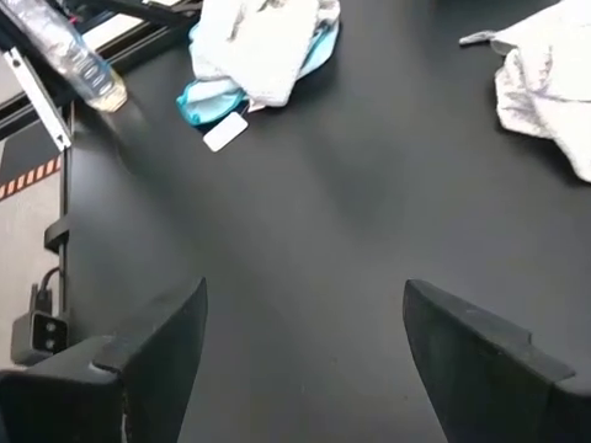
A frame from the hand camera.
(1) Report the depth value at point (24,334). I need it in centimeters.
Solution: Close to 35.8 centimeters.
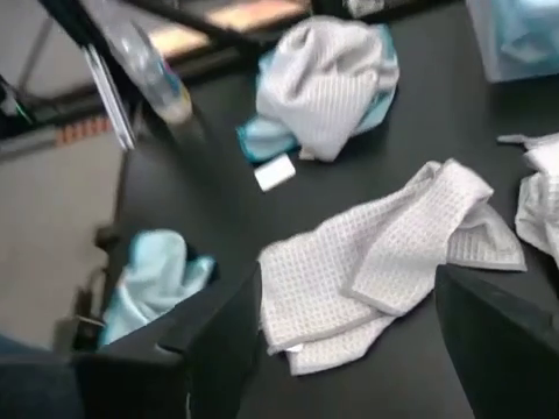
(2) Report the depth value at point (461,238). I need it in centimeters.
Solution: Close to 37.5 centimeters.
